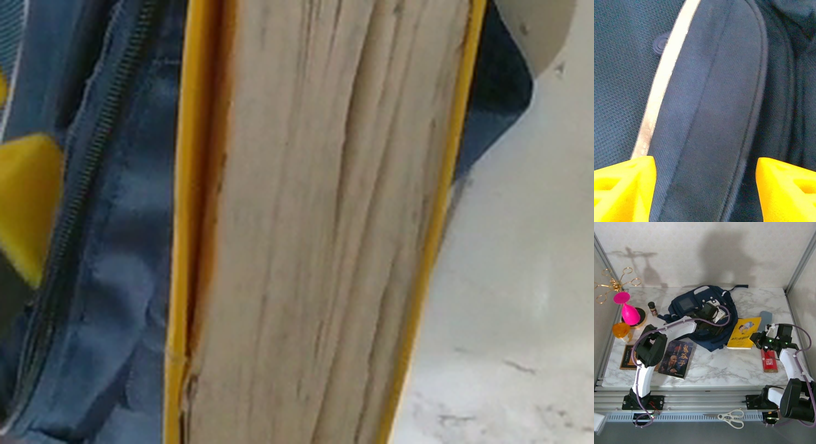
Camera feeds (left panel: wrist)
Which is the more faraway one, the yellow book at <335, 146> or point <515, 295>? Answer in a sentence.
Point <515, 295> is farther.

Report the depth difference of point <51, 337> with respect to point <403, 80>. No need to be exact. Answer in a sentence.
Point <51, 337> is 16 cm farther back.

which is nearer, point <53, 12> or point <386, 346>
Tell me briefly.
Going with point <386, 346>.

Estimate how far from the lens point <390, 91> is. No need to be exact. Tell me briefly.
Roughly 6 cm.

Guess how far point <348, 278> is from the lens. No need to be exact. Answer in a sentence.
It's 6 cm away.

